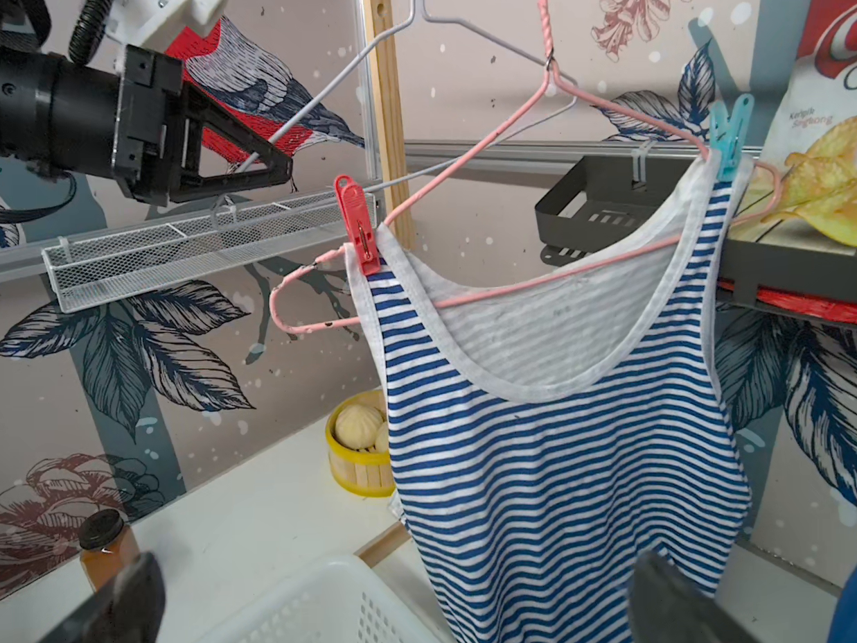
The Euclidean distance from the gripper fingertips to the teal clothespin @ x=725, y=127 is 38.8 cm.
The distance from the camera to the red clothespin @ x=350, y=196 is 26.0 cm.
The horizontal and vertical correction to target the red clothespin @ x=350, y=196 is 2.5 cm left and 2.4 cm up.
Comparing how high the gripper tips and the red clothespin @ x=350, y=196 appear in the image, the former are lower.
